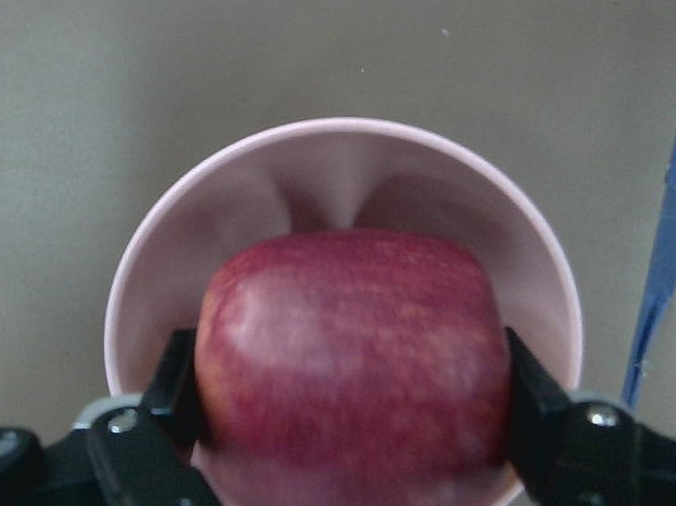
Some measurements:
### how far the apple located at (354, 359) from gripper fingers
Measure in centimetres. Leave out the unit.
4.2

